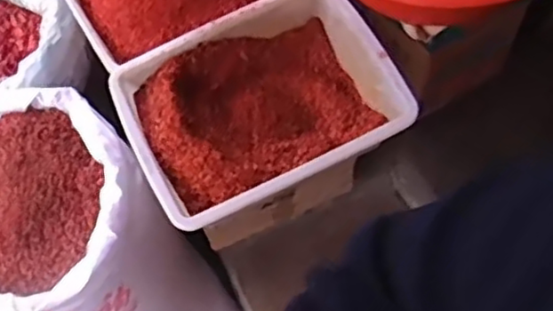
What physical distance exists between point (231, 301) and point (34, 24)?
0.70 meters

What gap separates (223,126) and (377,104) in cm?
24.7

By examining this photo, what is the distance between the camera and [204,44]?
3.609 feet

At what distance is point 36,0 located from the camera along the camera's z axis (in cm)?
126.3

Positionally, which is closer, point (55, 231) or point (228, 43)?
point (55, 231)

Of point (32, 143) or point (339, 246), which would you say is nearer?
point (32, 143)

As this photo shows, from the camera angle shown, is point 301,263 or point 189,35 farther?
point 301,263

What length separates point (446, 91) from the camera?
130.8 cm

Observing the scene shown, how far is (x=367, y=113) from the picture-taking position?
1110 mm

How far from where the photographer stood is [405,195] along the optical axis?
1370 millimetres

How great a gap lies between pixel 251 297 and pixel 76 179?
51.2 cm

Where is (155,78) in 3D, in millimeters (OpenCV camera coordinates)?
(-195, -124, 1087)

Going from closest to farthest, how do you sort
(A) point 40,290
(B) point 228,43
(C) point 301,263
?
(A) point 40,290, (B) point 228,43, (C) point 301,263

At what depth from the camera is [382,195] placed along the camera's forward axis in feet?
4.54

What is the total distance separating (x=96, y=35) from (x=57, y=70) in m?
0.10

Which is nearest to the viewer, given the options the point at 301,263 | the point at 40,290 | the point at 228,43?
the point at 40,290

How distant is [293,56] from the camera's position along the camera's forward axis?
46.22 inches

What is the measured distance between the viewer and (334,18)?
44.08 inches

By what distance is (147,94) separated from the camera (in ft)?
3.57

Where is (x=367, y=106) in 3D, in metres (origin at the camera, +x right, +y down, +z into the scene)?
(0.147, -0.080, 1.125)

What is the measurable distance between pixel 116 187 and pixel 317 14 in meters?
0.44

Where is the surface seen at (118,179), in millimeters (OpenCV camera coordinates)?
(-240, 36, 1024)

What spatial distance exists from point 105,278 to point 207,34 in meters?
0.42
